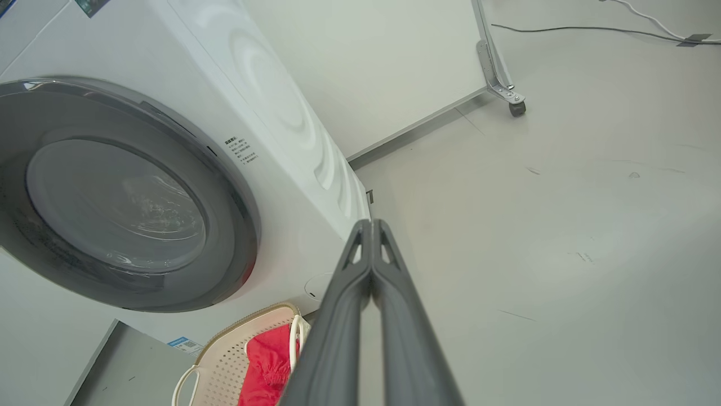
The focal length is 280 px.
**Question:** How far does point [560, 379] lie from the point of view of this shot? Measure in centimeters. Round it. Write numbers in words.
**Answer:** thirty-seven centimetres

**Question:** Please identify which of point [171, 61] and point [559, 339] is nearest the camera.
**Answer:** point [171, 61]

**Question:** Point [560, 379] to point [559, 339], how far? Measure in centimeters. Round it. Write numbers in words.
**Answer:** six centimetres

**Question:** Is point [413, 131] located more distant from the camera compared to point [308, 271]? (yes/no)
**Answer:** yes

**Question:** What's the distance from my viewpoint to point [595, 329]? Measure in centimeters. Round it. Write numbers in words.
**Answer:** thirty-eight centimetres

